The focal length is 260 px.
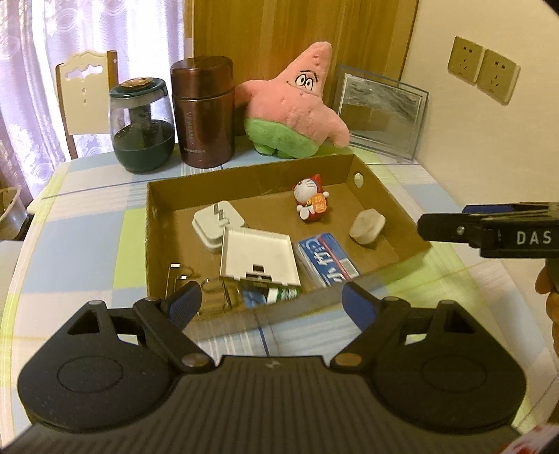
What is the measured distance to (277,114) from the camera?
0.425m

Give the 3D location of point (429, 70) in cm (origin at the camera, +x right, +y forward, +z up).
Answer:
(36.3, 44.6, 35.1)

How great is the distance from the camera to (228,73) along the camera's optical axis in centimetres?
37.9

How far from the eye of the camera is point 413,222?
0.317m

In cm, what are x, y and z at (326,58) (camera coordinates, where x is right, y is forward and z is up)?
(10.2, 41.9, 31.1)

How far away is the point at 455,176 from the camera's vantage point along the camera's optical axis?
1.507 feet

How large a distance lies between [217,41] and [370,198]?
1.298ft

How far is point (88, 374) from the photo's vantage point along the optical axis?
0.044 meters

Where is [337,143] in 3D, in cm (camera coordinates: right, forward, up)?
(12.8, 48.7, 15.4)

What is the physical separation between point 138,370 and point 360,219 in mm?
350

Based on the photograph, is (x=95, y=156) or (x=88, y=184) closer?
(x=88, y=184)

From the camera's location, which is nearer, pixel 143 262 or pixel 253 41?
pixel 143 262

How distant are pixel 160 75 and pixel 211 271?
121.3 cm

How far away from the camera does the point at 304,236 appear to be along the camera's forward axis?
369 mm

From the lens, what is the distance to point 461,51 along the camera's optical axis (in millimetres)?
339

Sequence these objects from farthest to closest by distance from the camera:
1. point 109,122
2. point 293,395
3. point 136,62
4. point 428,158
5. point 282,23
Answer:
point 136,62 → point 428,158 → point 282,23 → point 109,122 → point 293,395

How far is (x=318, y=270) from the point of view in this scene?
0.959 feet

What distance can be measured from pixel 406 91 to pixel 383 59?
10.4cm

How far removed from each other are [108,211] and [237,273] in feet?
0.868

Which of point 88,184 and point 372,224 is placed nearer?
point 372,224

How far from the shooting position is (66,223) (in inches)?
13.27

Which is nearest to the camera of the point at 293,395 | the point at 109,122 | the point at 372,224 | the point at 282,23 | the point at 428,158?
the point at 293,395

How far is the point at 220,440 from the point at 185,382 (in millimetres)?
19
